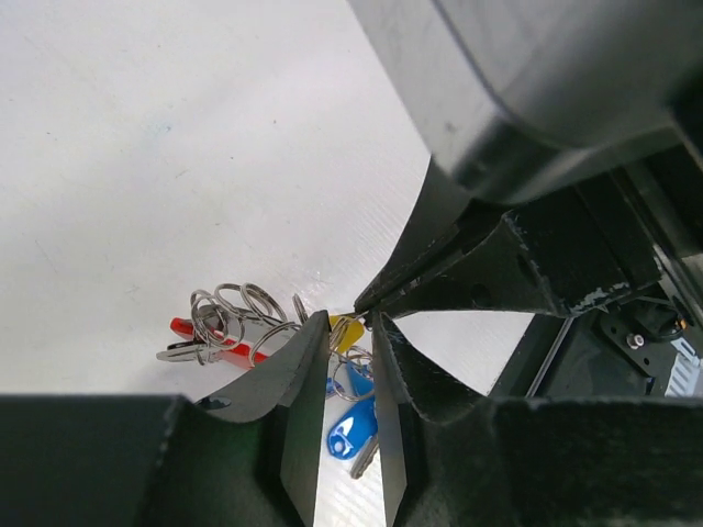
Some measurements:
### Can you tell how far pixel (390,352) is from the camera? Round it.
0.10 m

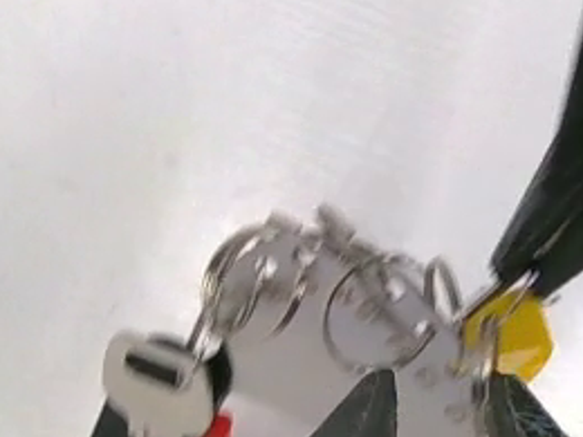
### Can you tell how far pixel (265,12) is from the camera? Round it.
0.30 m

